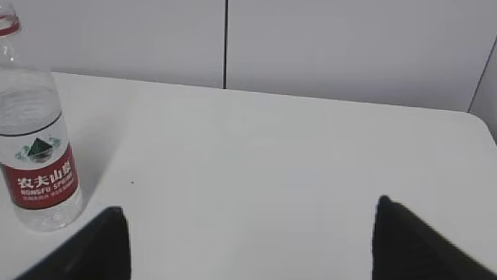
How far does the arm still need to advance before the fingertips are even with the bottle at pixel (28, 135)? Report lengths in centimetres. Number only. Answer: 27.3
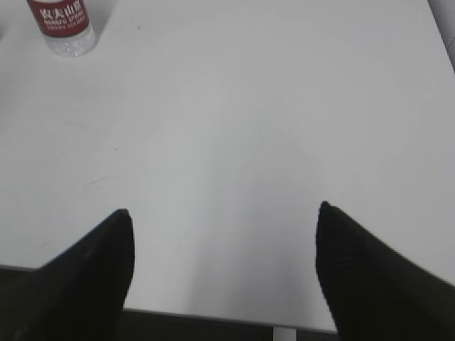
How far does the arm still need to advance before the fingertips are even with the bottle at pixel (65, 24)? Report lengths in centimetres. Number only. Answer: 36.4
